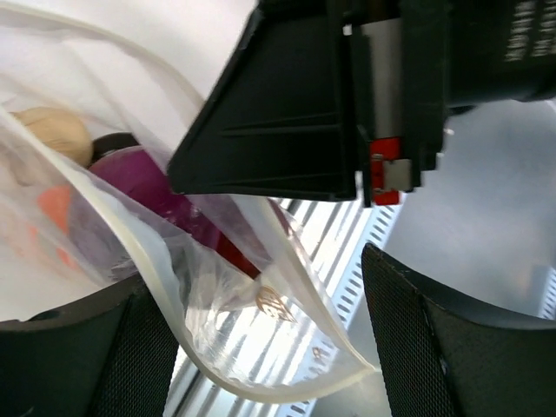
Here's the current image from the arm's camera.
Estimate the camera's range to the point at [464, 346]. Approx. 0.067 m.
The point at [101, 126] from the point at [530, 293], distance? Approx. 0.662 m.
Which sits closer to the camera, the point at [218, 62] or the point at [391, 207], in this frame? The point at [218, 62].
Guess how far the point at [502, 232] is from the lens. Approx. 0.539 m.
Which is farther away in this picture, the point at [101, 126] or the point at [232, 83]? The point at [101, 126].
distance from camera to the point at [530, 293]? Approx. 0.553 m.
How far is it from the point at [391, 207] over to the point at [464, 346]? Approx. 0.401 m.
